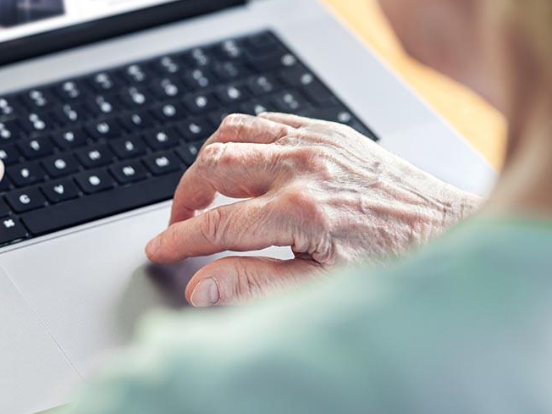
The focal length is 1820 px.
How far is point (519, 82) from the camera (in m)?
0.599
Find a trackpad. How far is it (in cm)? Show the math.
Pixel: (101, 284)
Edge pixels: (29, 300), (289, 251)
Span in pixels = sqrt((289 - 29)**2 + (300 - 251)**2) = 265 px
Physical span ~ 11.7 cm
Distance from the camera = focal length * physical span / span in pixels = 1820 * 11.7 / 265 = 80.4 cm
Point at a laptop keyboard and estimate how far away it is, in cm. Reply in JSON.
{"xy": [127, 132], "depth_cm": 88.8}
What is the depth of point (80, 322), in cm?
78.4
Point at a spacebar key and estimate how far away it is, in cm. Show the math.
Pixel: (101, 204)
Edge pixels: (25, 224), (179, 180)
Span in pixels = sqrt((179 - 25)**2 + (224 - 180)**2) = 160 px
Physical span ~ 7.4 cm
Distance from the camera = focal length * physical span / span in pixels = 1820 * 7.4 / 160 = 84.2 cm
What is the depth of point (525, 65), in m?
0.593
